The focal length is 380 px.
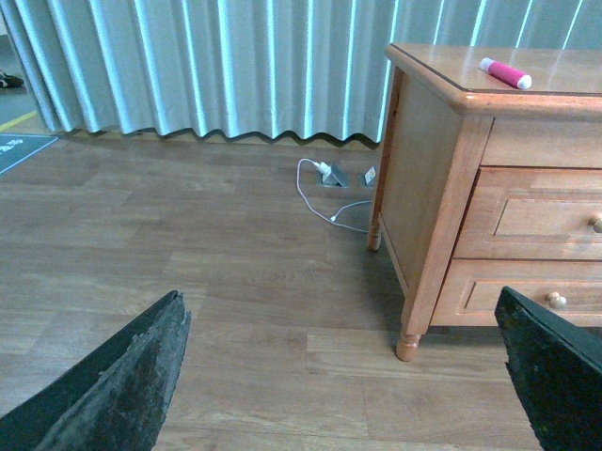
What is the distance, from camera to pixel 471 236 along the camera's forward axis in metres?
0.543

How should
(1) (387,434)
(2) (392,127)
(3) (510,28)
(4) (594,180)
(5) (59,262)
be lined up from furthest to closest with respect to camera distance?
(3) (510,28) → (5) (59,262) → (2) (392,127) → (1) (387,434) → (4) (594,180)

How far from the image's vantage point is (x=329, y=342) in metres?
0.770

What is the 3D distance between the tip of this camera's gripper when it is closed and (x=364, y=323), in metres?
0.746

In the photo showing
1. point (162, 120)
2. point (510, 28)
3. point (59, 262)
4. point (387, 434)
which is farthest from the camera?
point (162, 120)

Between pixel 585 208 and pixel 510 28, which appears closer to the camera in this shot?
pixel 585 208

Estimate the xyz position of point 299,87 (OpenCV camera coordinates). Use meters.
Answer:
(-0.005, -0.609, 1.591)

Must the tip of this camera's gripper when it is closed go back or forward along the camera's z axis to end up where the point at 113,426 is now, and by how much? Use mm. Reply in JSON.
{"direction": "back", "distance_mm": 31}

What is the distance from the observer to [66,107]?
1634 mm

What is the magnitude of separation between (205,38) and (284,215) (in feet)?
2.762

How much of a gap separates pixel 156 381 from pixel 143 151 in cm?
170.8

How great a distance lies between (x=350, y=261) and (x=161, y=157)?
3.280 feet

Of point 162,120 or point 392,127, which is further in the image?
point 162,120

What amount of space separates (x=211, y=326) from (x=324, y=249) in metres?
0.387

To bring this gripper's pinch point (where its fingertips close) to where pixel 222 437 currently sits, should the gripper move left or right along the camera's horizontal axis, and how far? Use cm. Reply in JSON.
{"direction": "left", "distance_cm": 13.6}

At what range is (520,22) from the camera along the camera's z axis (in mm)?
1401

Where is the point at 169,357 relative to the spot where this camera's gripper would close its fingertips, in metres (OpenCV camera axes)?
(-0.041, 0.009, -0.011)

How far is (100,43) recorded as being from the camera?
1456 millimetres

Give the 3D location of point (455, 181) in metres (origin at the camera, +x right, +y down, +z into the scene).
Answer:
(0.203, -0.065, 0.490)

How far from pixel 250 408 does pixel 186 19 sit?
1.388 meters

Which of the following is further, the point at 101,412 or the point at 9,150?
the point at 9,150

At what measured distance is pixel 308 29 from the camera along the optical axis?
1.429m

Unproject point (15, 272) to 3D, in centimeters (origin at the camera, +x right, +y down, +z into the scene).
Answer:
(-71.6, 10.5, 93.3)

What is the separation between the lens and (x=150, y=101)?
1.611 meters

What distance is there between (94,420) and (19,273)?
1.099 meters

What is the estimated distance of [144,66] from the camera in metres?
1.525

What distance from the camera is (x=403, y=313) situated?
68.1cm
